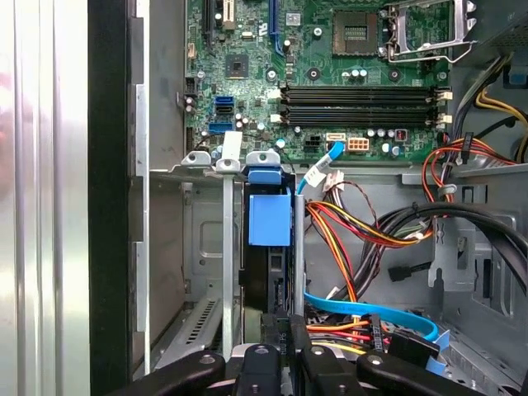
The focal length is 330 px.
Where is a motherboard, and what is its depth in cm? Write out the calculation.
Location: (295, 74)
Edge pixels: (186, 82), (448, 82)
Size in pixels = 448 - 186 = 262 px
Real size: about 24.6 cm
Depth = focal length * real size / size in pixels = 330 * 24.6 / 262 = 31.0 cm
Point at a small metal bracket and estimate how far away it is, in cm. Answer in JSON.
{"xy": [398, 49], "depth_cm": 29.9}
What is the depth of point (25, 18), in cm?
32.7
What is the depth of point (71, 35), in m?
0.327
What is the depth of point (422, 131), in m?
0.305
